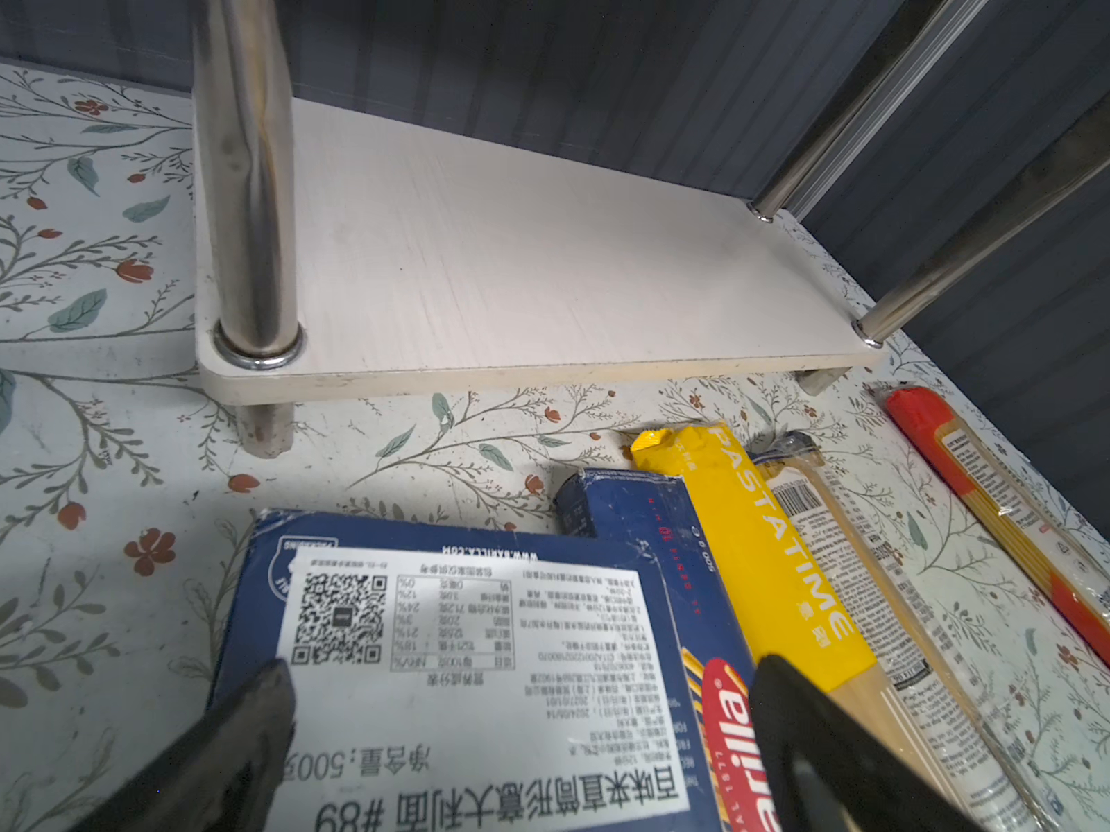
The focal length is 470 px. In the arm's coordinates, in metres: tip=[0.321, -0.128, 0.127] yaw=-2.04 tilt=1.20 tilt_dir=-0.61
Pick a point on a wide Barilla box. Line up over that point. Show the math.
Wide Barilla box: at (496, 700)
Spot straight below the gripper: (467, 724)
Error right in the picture ≈ 0.008 m
Error up in the picture ≈ 0.005 m
Picture right, in the arm's axes = (cos(yaw), sin(yaw)) = (cos(-2.04), sin(-2.04)) = (-0.452, -0.892)
Picture up, in the arm's axes = (-sin(yaw), cos(yaw)) = (0.892, -0.452)
Move = error right * picture right + error up * picture up = 0.008 * (-0.452, -0.892) + 0.005 * (0.892, -0.452) = (0.001, -0.009) m
Goal = tip + move = (0.321, -0.128) + (0.001, -0.009) = (0.322, -0.137) m
Length of the move = sqrt(0.001^2 + (-0.009)^2) = 0.009 m
Lined up before moving (within 0.02 m)? 0.009 < 0.02, so yes
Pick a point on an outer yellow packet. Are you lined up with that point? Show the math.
Outer yellow packet: at (792, 613)
Spot straight below the gripper: (467, 724)
Error right in the picture ≈ 0.187 m
Error up in the picture ≈ 0.062 m
Picture right, in the arm's axes = (cos(yaw), sin(yaw)) = (cos(-2.04), sin(-2.04)) = (-0.452, -0.892)
Picture up, in the arm's axes = (-sin(yaw), cos(yaw)) = (0.892, -0.452)
Move = error right * picture right + error up * picture up = 0.187 * (-0.452, -0.892) + 0.062 * (0.892, -0.452) = (-0.029, -0.195) m
Goal = tip + move = (0.321, -0.128) + (-0.029, -0.195) = (0.292, -0.323) m
Length of the move = sqrt((-0.029)^2 + (-0.195)^2) = 0.197 m
Lined up (within 0.02 m)? 0.197 >= 0.02, so no
